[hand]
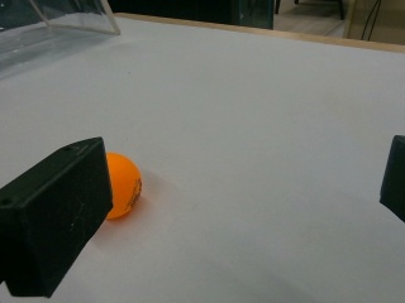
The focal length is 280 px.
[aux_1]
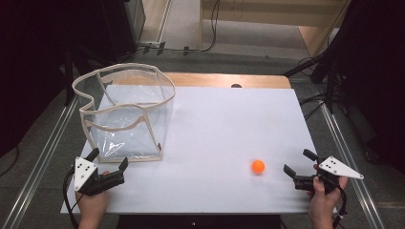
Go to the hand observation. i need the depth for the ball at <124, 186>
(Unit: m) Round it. 0.16
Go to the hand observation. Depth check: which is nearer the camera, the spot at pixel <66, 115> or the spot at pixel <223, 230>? spot at pixel <223, 230>
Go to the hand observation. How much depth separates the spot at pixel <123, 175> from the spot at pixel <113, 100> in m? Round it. 0.14
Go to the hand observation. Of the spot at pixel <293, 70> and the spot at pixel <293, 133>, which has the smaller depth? spot at pixel <293, 133>
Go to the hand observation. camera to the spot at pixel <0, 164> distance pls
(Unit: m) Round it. 0.23
